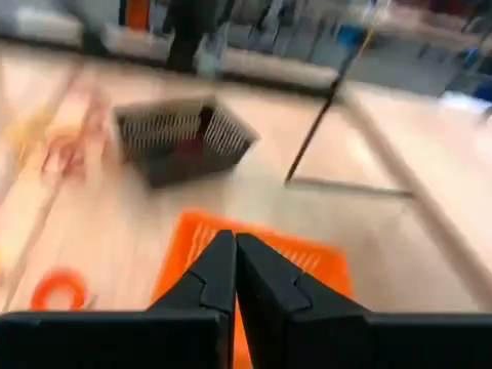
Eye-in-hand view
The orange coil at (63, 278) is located 23cm from the end effector's fingertips.
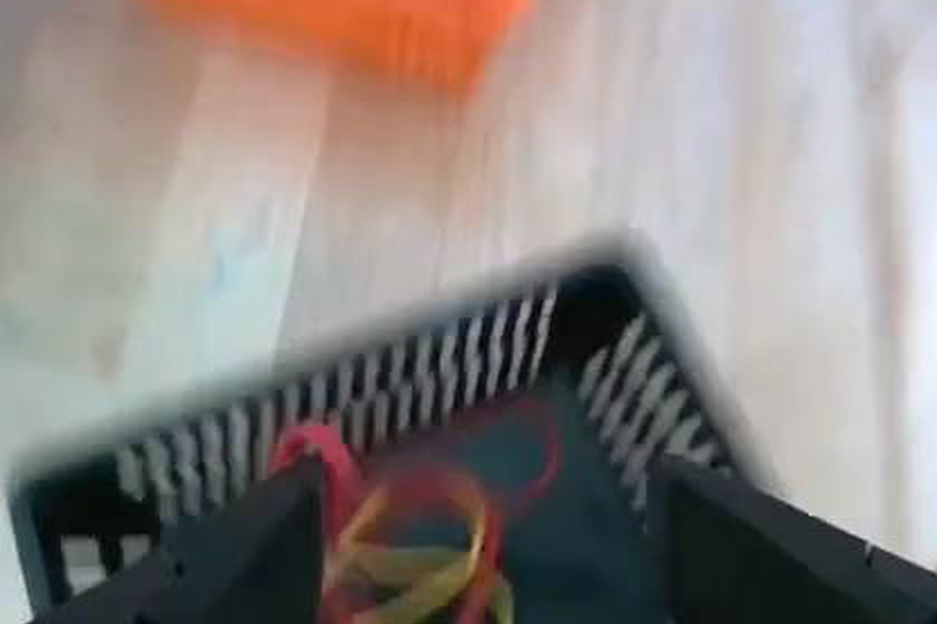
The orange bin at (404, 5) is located 17cm from the end effector's fingertips.
